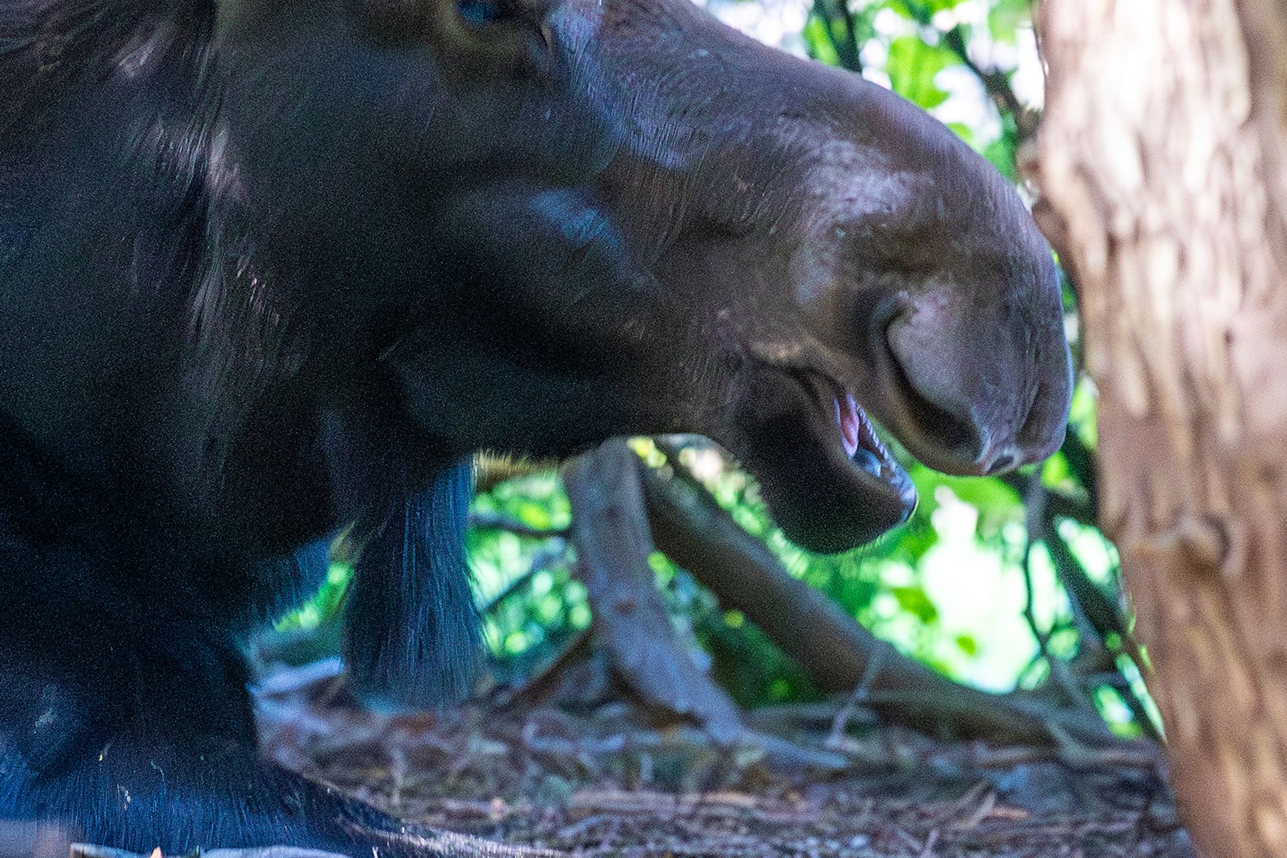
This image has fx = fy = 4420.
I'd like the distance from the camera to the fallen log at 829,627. 4.04m
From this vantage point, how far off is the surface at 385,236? 2.83m
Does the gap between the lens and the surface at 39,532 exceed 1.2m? yep
